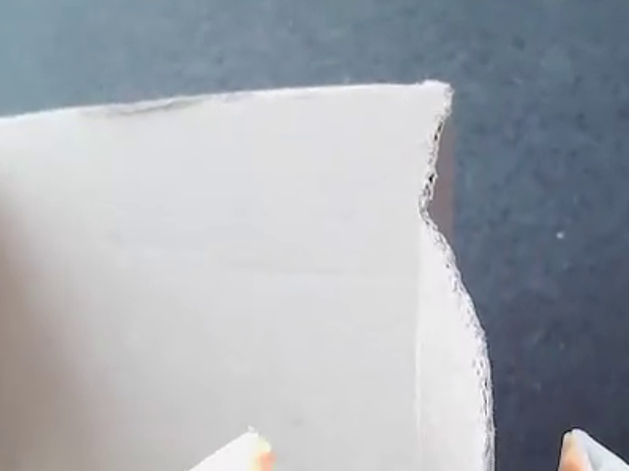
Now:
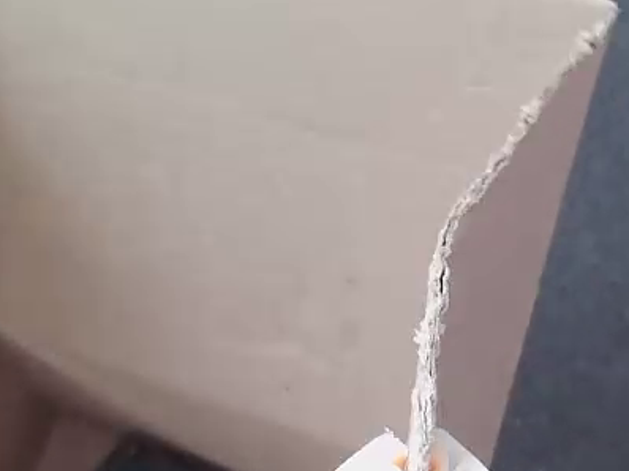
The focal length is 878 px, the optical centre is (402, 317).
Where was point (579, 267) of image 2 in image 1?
[628, 273]
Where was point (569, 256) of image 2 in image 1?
[616, 263]
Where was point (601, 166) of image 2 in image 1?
out of view
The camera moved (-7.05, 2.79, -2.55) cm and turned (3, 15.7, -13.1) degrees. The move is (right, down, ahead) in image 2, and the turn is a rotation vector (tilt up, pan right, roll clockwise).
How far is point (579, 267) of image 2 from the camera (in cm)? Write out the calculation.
Same point in image 1: (628, 273)
Lens distortion: too large to triangulate
Depth by eye ≈ 32.4 cm
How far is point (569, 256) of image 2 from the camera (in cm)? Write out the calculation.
Same point in image 1: (616, 263)
Lens distortion: too large to triangulate
Depth by eye ≈ 32.6 cm
